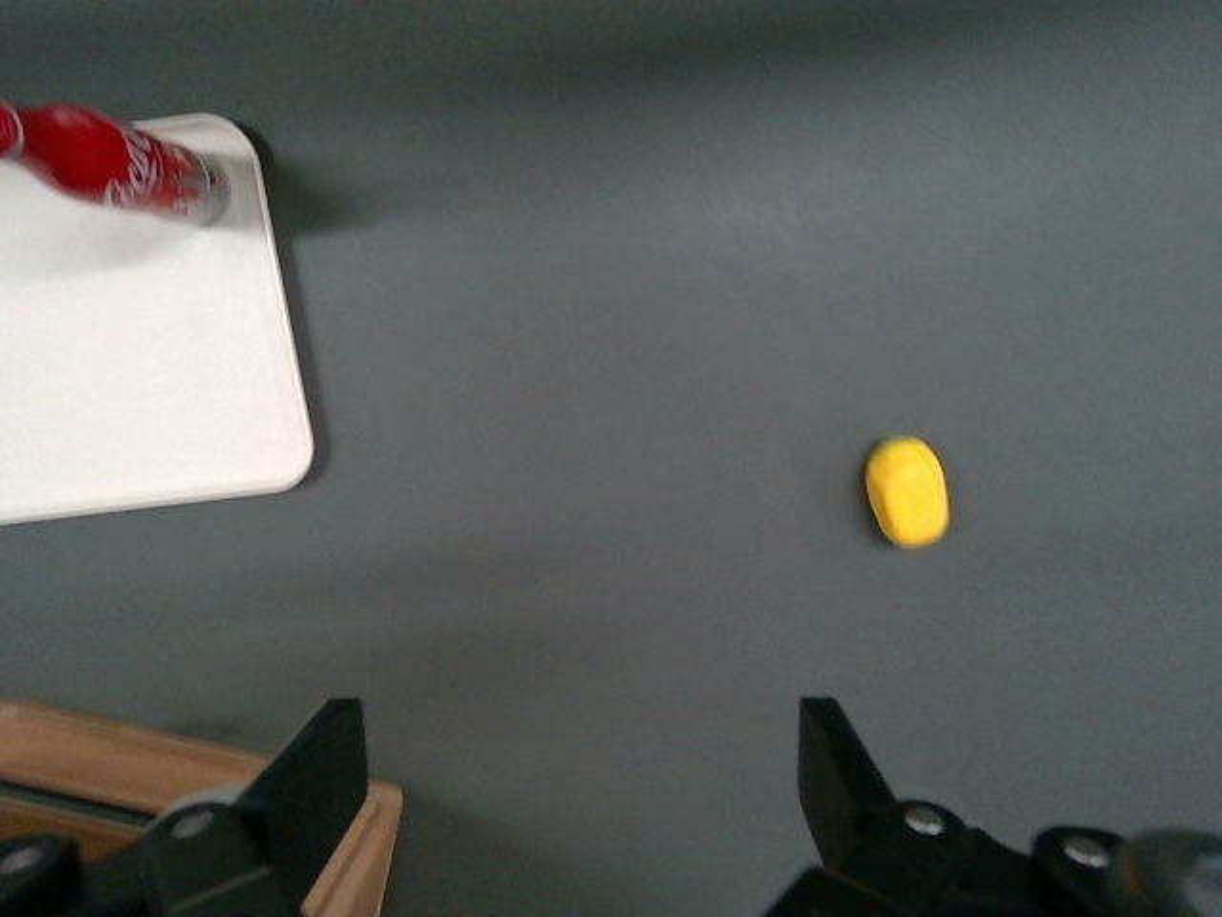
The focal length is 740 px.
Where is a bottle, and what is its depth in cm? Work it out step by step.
Position in the image: (100, 161)
Edge pixels: (96, 202), (122, 124)
Size in the image = √((122 − 96)² + (202 − 124)²) = 82 px
Real size ≈ 4.6 cm
Depth = focal length × real size ÷ size in the image = 740 × 4.6 ÷ 82 = 41.5 cm
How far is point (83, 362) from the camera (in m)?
0.544
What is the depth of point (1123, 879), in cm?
8.3
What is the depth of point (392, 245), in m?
0.533
